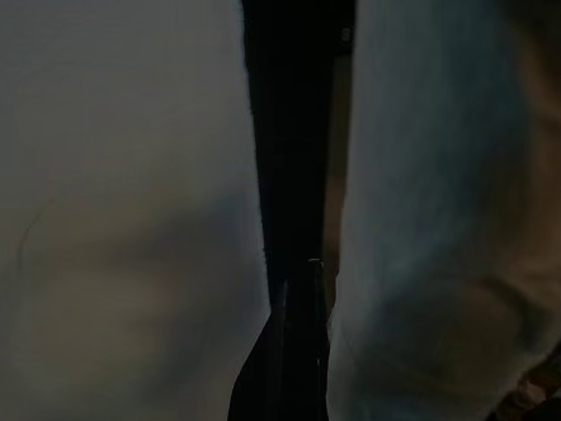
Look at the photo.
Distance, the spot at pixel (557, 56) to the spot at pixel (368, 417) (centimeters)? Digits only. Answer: 4
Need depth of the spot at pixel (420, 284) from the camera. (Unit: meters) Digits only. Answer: 0.06
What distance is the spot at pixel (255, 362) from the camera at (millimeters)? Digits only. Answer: 77
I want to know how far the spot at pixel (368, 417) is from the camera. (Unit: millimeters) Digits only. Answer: 60
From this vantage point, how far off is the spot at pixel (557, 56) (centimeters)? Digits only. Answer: 4
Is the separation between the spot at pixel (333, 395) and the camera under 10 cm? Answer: Yep.
